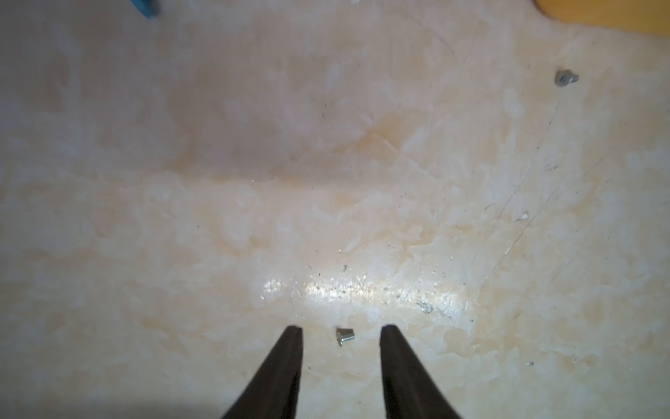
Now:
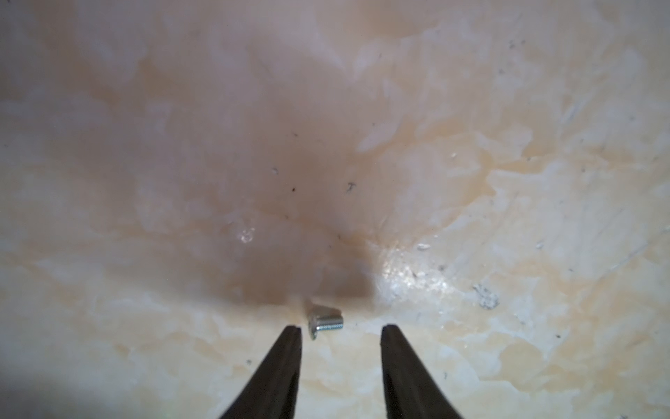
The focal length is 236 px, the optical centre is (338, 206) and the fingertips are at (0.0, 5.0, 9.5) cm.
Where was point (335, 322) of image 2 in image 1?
[350, 335]
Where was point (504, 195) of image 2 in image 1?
[418, 256]
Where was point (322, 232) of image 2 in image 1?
[335, 291]
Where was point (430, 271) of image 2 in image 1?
[393, 299]
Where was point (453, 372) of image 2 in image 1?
[421, 352]
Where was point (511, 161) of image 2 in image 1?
[416, 240]
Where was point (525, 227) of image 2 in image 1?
[433, 268]
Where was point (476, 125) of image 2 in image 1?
[395, 229]
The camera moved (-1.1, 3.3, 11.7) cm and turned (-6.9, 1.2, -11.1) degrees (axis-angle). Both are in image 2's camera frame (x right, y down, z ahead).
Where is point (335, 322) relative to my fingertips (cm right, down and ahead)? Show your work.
Match in image 1: (350, 335)
Lens distortion: small, but non-square pixels can throw off triangulation
Estimated depth ≈ 11.2 cm
Right of the camera ≈ -0.2 cm
Down from the camera ≈ 5.2 cm
From the fingertips = (right, down, depth) − fingertips = (-0.2, 5.2, 11.2) − (0.0, 5.0, 9.5) = (-0.2, 0.2, 1.7) cm
Between the fingers? maybe
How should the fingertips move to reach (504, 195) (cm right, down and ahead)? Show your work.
Match in image 1: (418, 256)
Lens distortion: small
Without the rotation = (418, 256) rotated by (6.9, -1.2, 11.1) degrees = (403, 240)
Disparity in x = 403 − 504 = -101 px
Pixels from centre = 403 − 338 = 65 px
Depth = (focal length × move right − pixels from centre × move ahead) / disparity = (236 × (-1.1) − 65 × 11.7) / (-101) = (-259.6 − 760.5) / (-101) = -1020.1 / (-101) = 10.1 cm
Right of the camera = (x − centre x) × depth / focal length = (504 − 338) × 10.1 / 236 = 7.1 cm
Down from the camera = (y − centre y) × depth / focal length = (195 − 206) × 10.1 / 236 = -0.5 cm
From the fingertips = (right, down, depth) − fingertips = (7.1, -0.5, 10.1) − (0.0, 5.0, 9.5) = (7.1, -5.5, 0.6) cm
Between the fingers? no
